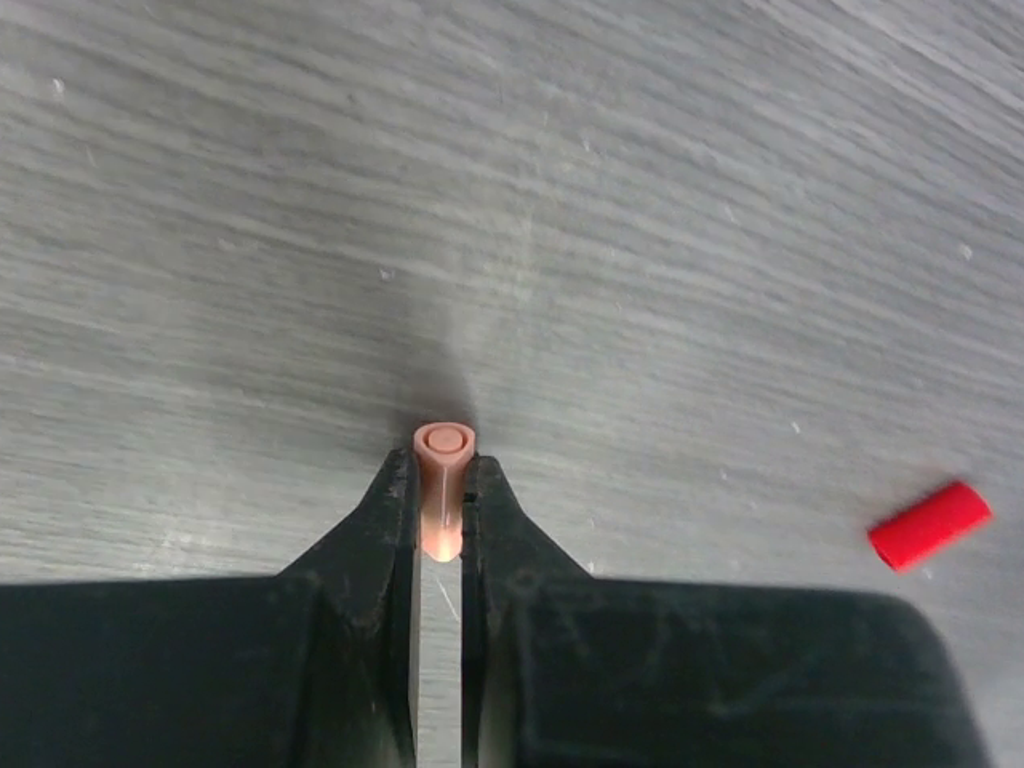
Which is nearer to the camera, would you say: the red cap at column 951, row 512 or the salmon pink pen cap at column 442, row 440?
the salmon pink pen cap
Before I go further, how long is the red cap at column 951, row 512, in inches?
1.2 inches
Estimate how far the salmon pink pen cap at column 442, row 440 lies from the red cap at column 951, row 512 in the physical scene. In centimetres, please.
15.5 centimetres
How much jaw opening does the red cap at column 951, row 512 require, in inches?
0.5 inches
